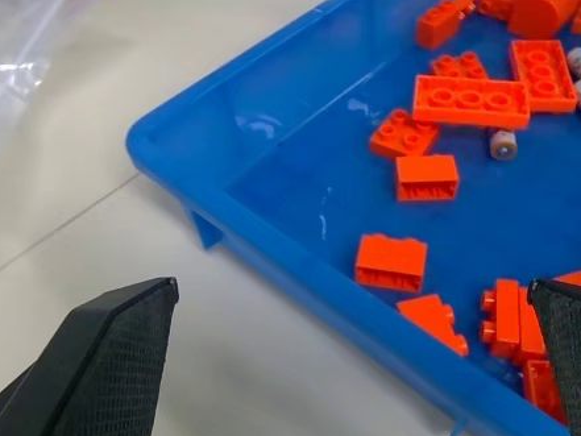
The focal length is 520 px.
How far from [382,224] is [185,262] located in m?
0.103

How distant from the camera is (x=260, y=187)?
291mm

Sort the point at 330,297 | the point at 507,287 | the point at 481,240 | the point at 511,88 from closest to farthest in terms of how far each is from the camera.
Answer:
1. the point at 330,297
2. the point at 507,287
3. the point at 481,240
4. the point at 511,88

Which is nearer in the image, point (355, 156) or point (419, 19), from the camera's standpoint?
point (355, 156)

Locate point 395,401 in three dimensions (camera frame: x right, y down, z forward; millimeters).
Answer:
(44, 76, 209)

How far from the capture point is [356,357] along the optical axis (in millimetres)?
223

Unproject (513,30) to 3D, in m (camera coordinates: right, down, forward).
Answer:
(0.152, -0.127, 0.356)

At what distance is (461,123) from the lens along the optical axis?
306 mm

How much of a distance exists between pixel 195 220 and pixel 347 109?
0.130 m

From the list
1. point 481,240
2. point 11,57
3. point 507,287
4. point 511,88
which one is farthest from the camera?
point 11,57

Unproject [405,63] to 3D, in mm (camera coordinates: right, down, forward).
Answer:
(76, -102, 350)

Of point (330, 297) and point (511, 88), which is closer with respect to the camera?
point (330, 297)

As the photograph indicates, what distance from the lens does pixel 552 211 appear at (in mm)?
258

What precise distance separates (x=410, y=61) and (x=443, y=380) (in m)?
0.253

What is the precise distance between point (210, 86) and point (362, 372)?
15.6cm

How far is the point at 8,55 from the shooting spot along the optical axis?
1.108ft

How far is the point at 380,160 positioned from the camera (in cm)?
29.4

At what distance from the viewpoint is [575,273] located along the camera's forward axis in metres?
0.213

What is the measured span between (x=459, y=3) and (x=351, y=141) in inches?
5.57

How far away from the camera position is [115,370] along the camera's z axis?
7.2 cm

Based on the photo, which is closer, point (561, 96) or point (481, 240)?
point (481, 240)

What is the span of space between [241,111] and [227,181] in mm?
40

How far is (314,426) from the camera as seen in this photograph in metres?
0.207
